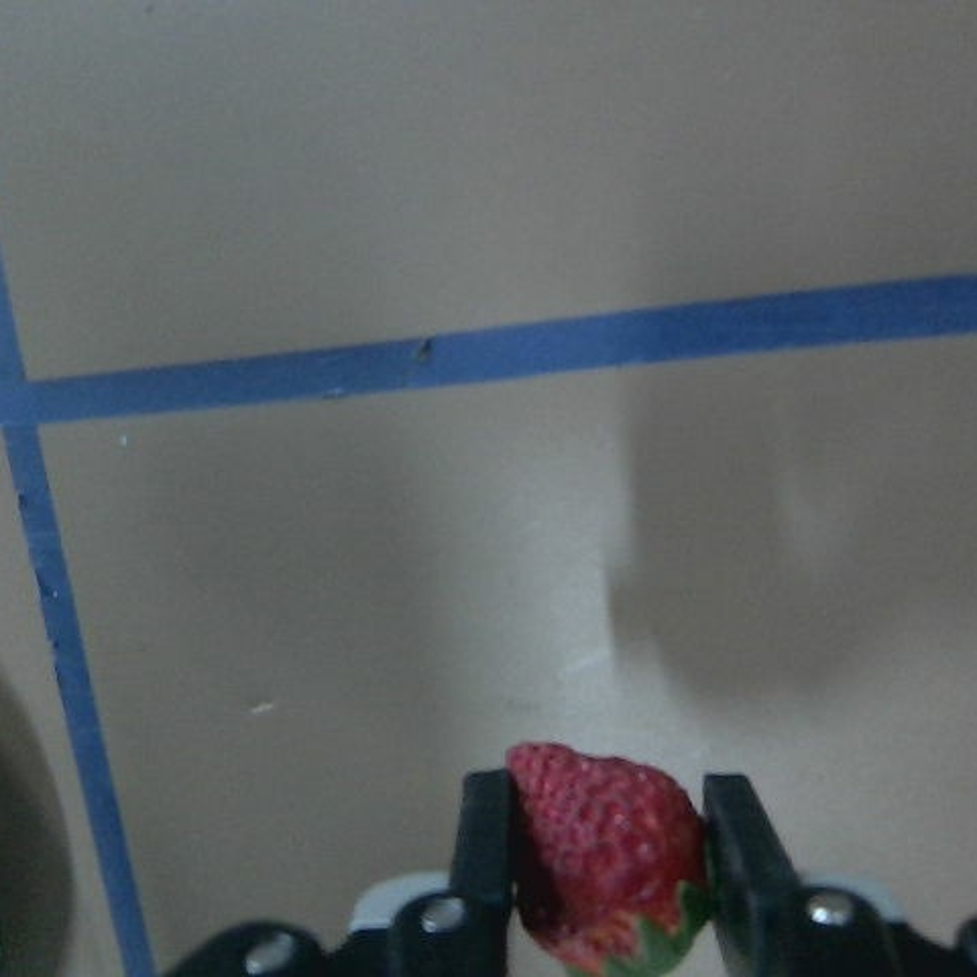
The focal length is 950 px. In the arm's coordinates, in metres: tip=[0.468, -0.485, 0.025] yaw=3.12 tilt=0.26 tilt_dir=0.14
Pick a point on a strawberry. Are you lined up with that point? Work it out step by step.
Strawberry: pixel (599, 857)
Spot straight below the gripper: (607, 831)
Gap right in the picture: about 0.003 m
Gap up in the picture: about 0.009 m (as if seen from straight overhead; perspective puts the point's pixel below the landing spot)
Picture right, in the arm's axes = (cos(yaw), sin(yaw)) = (cos(3.12), sin(3.12)) = (-1.000, 0.022)
Picture up, in the arm's axes = (-sin(yaw), cos(yaw)) = (-0.022, -1.000)
Move = gap right * picture right + gap up * picture up = 0.003 * (-1.000, 0.022) + 0.009 * (-0.022, -1.000) = (-0.003, -0.009) m
New position = tip + move = (0.468, -0.485) + (-0.003, -0.009) = (0.465, -0.494) m
Length of the move = sqrt((-0.003)^2 + (-0.009)^2) = 0.009 m
Lined up (within 0.02 m)? 0.009 < 0.02, so yes
